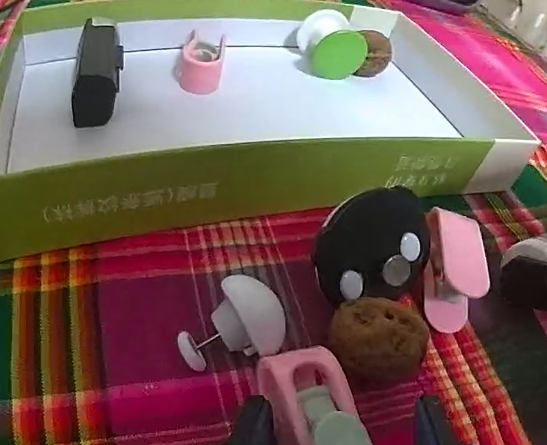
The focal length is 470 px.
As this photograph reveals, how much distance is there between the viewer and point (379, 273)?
15.1 cm

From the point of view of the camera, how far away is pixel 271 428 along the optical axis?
104 mm

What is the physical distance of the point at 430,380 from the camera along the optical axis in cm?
13.9

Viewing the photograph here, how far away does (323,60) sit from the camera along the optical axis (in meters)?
0.254

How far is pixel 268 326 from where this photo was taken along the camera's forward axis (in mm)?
119

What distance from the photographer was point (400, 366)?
0.123 meters

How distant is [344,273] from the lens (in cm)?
14.5

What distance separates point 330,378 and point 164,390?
0.048 metres

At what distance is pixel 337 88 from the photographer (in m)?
0.260

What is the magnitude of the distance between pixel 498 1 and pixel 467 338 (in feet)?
2.146

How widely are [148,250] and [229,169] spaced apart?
3.9 cm

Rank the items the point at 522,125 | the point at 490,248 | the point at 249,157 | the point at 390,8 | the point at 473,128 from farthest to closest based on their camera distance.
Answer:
the point at 390,8 → the point at 473,128 → the point at 522,125 → the point at 490,248 → the point at 249,157

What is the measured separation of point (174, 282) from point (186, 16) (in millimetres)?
170

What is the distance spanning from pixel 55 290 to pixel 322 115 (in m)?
0.155

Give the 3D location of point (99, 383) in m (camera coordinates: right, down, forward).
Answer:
(-0.051, 0.044, 0.122)

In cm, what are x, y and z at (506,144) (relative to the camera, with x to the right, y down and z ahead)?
(10.5, -3.9, 19.2)

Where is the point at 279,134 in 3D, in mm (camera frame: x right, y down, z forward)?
(2, -42, 217)

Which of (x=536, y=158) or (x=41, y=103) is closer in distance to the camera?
(x=41, y=103)

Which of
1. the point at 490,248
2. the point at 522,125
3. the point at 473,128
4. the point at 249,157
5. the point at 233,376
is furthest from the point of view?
the point at 473,128

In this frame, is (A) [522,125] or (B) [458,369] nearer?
(B) [458,369]

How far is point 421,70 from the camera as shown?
0.911 ft

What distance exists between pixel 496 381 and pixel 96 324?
0.446 feet

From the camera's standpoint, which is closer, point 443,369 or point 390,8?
point 443,369
